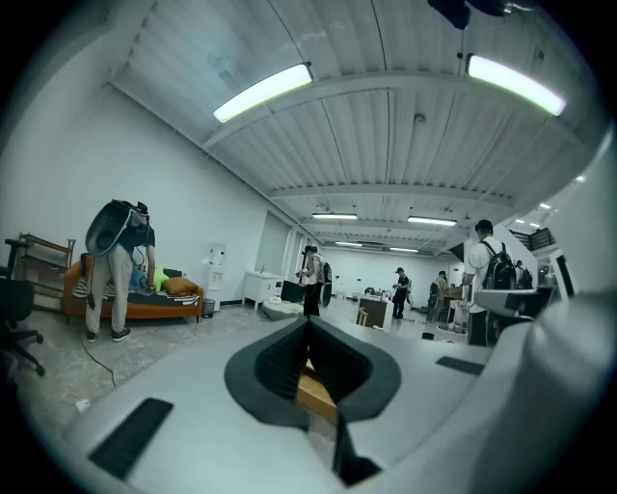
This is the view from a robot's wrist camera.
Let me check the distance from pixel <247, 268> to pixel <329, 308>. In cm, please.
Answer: 281.9
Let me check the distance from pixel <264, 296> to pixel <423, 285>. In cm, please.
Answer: 599.3
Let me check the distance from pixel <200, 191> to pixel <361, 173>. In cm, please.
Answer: 284.9
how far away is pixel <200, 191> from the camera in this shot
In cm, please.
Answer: 212.0
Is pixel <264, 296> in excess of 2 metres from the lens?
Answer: Yes
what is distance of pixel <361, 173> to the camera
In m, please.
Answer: 2.324
